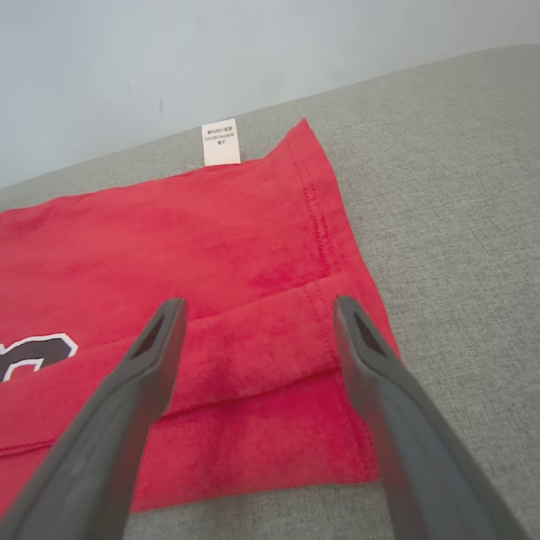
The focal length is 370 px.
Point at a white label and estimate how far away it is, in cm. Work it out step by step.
Position in the image: (220, 133)
Opposite edges: (218, 121), (222, 164)
Size in the image = sqrt((222 - 218)^2 + (164 - 121)^2) = 43 px
Physical size ≈ 3.1 cm
Depth = focal length * physical size / size in the image = 370 * 3.1 / 43 = 26.7 cm
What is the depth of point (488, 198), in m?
0.186
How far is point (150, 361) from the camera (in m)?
0.085
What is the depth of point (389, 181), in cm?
21.4
